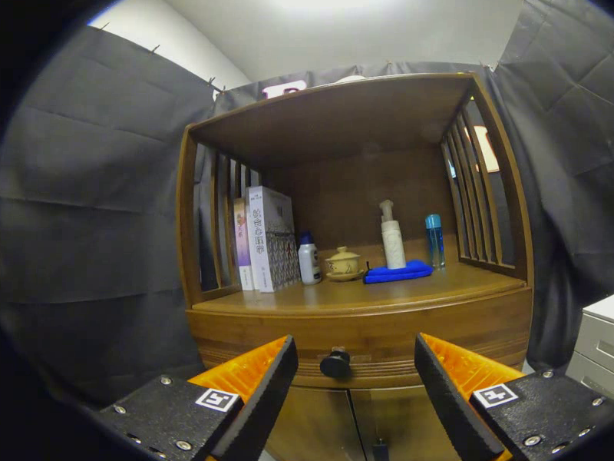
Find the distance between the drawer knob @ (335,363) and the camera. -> Approximately 0.260 m.
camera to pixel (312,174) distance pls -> Approximately 0.697 m.
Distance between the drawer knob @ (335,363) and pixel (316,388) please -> Approximately 0.092 m.
